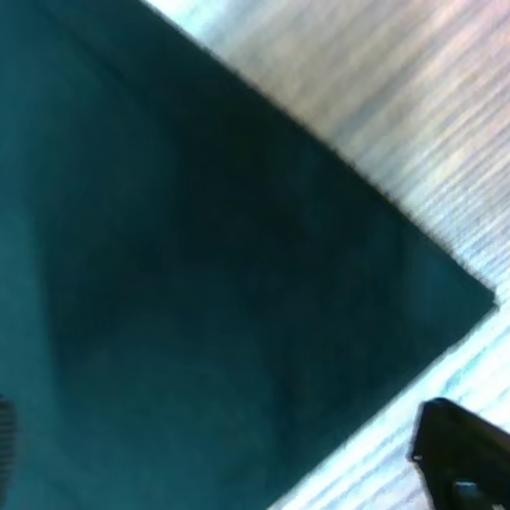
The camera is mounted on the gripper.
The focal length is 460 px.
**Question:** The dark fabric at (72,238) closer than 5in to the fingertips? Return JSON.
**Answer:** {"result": true}

